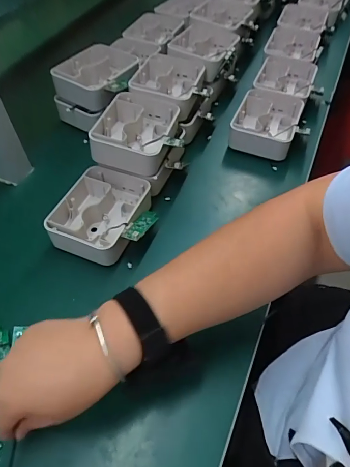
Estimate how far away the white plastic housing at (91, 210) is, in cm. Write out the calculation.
Edges: (122, 173), (73, 254)
Actual span ≈ 12.9 cm
Span in pixels = √((122 − 73)² + (254 − 173)²) = 95 px
Focal length ≈ 360 px
Distance from the camera = focal length × actual span ÷ span in pixels = 360 × 12.9 ÷ 95 = 48.9 cm
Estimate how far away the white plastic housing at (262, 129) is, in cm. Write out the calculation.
Edges: (275, 91), (257, 156)
Actual span ≈ 11.3 cm
Span in pixels = √((275 − 257)² + (156 − 91)²) = 67 px
Distance from the camera = focal length × actual span ÷ span in pixels = 360 × 11.3 ÷ 67 = 60.7 cm
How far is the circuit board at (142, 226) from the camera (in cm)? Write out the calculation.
Edges: (127, 239), (154, 212)
Actual span ≈ 5.1 cm
Span in pixels = √((154 − 127)² + (239 − 212)²) = 38 px
Distance from the camera = focal length × actual span ÷ span in pixels = 360 × 5.1 ÷ 38 = 48.3 cm
